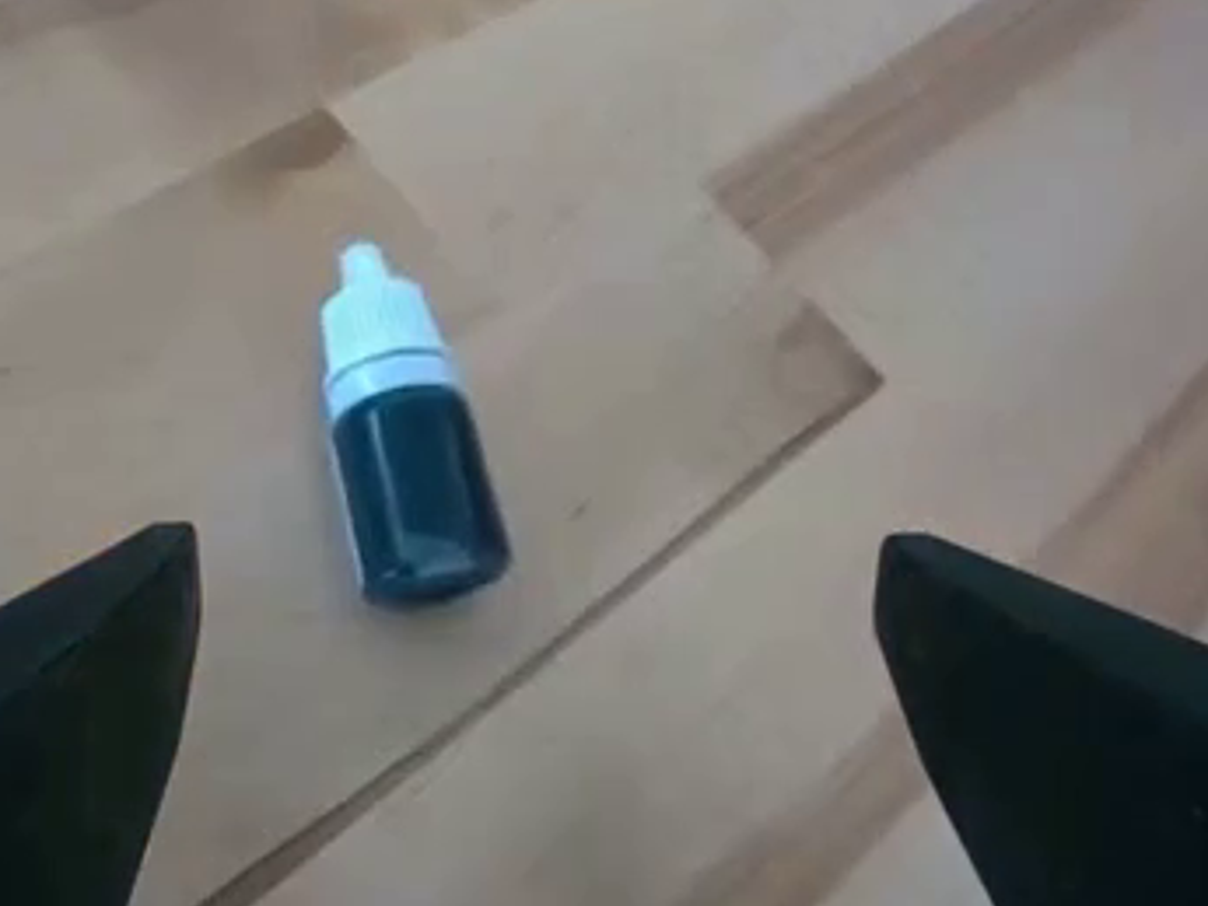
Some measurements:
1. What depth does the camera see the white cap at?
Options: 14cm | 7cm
14cm
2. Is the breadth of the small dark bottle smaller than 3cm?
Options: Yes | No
Yes
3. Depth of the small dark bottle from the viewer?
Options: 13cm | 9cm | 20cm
13cm
